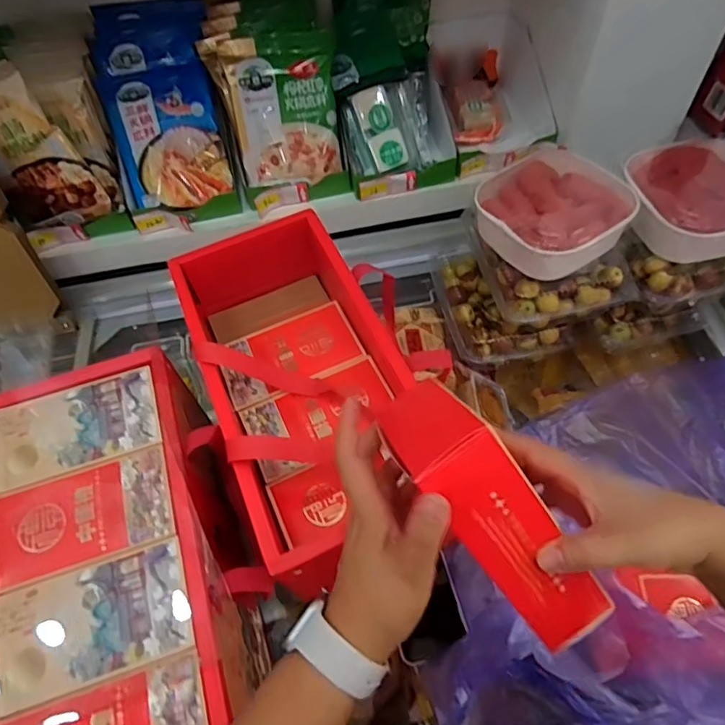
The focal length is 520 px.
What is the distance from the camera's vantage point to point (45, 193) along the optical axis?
2.517 feet

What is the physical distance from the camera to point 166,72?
825 millimetres

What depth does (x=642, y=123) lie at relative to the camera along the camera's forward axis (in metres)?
0.841

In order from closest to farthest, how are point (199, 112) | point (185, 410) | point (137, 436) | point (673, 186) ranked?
point (137, 436) < point (185, 410) < point (673, 186) < point (199, 112)

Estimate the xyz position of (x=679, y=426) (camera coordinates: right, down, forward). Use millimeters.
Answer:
(428, 86, 702)

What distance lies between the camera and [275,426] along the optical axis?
56.1 cm

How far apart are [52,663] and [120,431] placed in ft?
0.666

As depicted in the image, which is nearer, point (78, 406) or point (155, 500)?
point (155, 500)

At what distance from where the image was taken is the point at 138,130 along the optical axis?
0.819m

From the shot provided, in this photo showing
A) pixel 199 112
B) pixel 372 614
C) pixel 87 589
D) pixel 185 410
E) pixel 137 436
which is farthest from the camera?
pixel 199 112

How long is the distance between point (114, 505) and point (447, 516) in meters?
0.342

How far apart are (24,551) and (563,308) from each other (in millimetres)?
642

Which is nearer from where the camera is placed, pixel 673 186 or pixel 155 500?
pixel 155 500

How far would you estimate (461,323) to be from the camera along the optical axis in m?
0.745

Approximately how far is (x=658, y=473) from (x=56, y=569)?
687mm

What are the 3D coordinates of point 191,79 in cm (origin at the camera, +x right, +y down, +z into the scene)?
(-27.3, -45.1, 83.0)

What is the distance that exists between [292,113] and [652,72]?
54.3 centimetres

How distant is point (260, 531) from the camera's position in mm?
449

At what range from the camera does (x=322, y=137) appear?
81.8cm

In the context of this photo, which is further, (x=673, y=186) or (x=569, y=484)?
(x=673, y=186)

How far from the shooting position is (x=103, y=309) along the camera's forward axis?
86.5cm

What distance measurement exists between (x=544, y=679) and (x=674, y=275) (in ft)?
1.652

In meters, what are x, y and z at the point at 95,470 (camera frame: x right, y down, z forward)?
(-0.257, 0.105, 0.493)
